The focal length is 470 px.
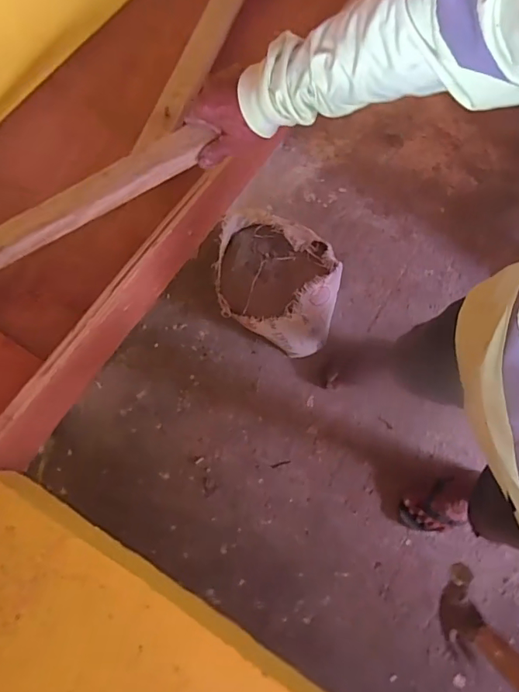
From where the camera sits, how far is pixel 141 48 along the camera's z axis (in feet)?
2.258

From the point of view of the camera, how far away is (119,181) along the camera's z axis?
21.83 inches

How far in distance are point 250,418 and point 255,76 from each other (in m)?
0.944

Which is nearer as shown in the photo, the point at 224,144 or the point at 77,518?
the point at 224,144

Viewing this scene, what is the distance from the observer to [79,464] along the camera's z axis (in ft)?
4.241

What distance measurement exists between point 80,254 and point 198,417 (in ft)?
2.477

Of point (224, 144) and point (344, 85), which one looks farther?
point (224, 144)

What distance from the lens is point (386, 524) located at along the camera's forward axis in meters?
1.195

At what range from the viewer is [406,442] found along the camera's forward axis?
123.3cm

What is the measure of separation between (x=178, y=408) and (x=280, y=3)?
964 mm

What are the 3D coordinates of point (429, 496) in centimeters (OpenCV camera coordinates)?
(44.0, 37.1, 117.0)

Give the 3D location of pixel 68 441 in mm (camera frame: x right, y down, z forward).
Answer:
(-471, 233, 1306)

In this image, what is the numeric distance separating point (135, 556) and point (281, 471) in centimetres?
71.5

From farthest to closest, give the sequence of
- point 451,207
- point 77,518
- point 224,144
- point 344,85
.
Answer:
point 451,207
point 77,518
point 224,144
point 344,85

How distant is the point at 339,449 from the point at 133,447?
1.768 feet

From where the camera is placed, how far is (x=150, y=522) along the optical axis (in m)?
1.254

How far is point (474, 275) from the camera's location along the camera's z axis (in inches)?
50.55

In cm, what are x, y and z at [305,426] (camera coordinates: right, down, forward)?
(13.7, 20.6, 127.2)

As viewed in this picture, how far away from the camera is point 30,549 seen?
0.551 meters

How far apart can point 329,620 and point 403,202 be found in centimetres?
114.7

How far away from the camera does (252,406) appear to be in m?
1.301

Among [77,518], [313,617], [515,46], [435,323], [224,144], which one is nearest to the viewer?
[515,46]
